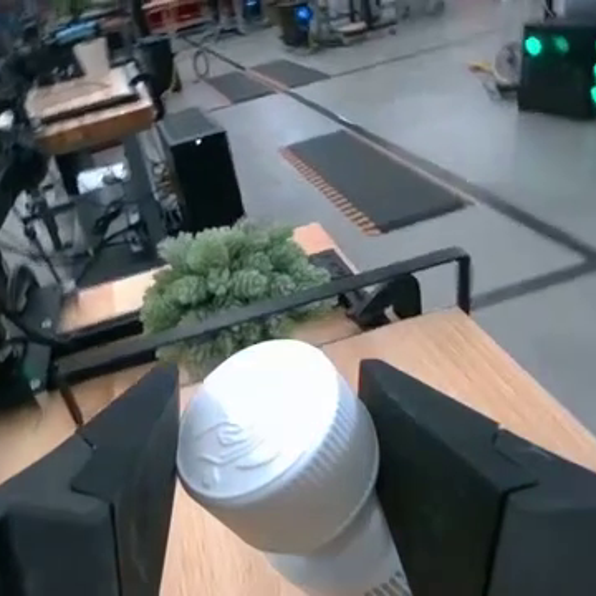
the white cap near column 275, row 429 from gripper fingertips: 2.6cm
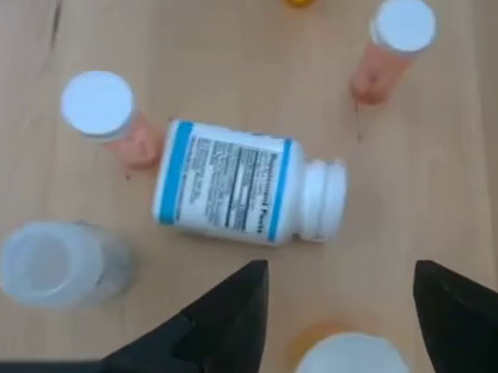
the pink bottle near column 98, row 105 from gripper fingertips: 11.7cm
